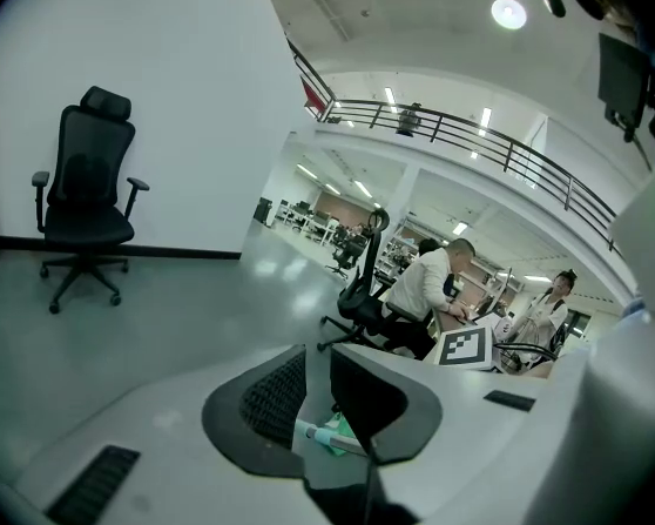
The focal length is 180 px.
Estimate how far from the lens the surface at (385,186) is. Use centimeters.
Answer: 473.4 centimeters.
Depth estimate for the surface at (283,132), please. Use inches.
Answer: 61.6 inches.
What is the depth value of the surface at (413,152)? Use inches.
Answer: 100.4 inches.
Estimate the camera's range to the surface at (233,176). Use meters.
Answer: 1.438 meters.
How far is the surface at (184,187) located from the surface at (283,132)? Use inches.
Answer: 44.3 inches.
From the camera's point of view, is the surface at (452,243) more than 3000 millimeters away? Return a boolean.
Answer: False
